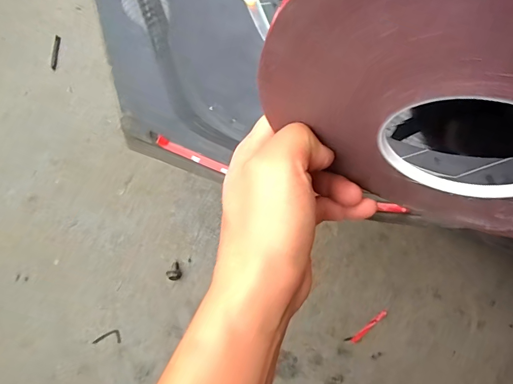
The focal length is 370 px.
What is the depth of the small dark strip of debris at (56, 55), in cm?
59.4
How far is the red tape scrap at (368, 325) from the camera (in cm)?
48.3
